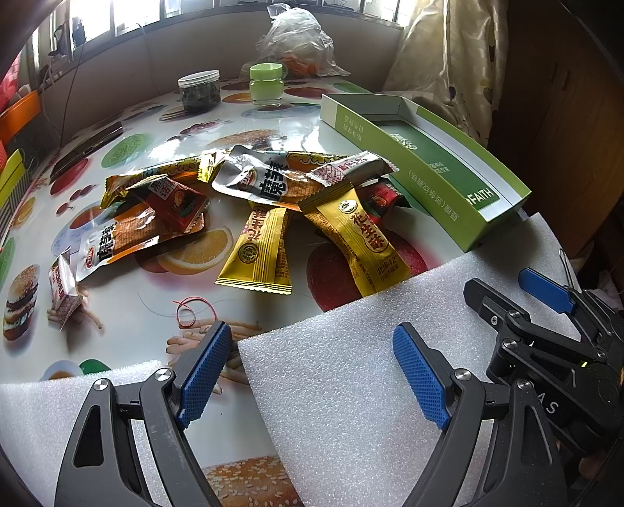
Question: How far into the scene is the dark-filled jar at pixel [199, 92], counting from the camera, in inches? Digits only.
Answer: 10.8

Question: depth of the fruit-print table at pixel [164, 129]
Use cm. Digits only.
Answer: 25.8

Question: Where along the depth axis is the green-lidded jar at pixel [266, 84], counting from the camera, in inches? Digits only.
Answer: 11.0

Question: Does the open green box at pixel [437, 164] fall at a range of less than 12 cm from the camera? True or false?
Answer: False

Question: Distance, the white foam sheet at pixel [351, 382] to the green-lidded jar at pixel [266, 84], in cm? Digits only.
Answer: 37.5

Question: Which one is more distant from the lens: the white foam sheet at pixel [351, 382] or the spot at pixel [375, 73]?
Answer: spot at pixel [375, 73]

